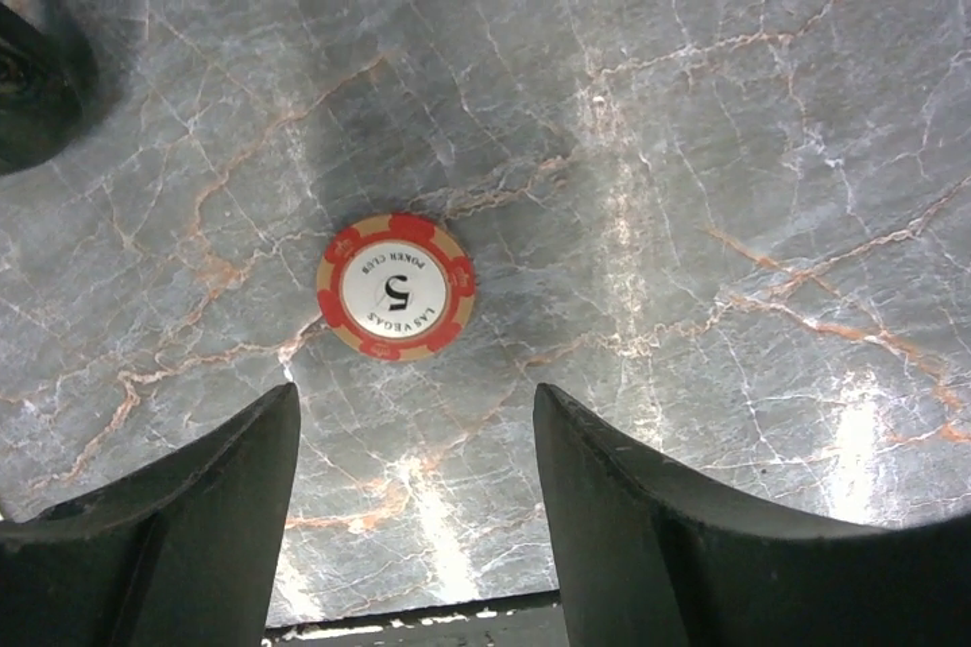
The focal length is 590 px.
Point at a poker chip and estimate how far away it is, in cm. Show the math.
Location: (395, 268)
Opposite edges: (317, 287), (475, 287)
Span in pixels = 475 - 317 = 158 px
True span ≈ 3.9 cm
Distance from the camera = focal length · true span / span in pixels = 590 · 3.9 / 158 = 14.6 cm
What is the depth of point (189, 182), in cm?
13.9
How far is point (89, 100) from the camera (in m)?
0.132
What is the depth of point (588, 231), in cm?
14.0
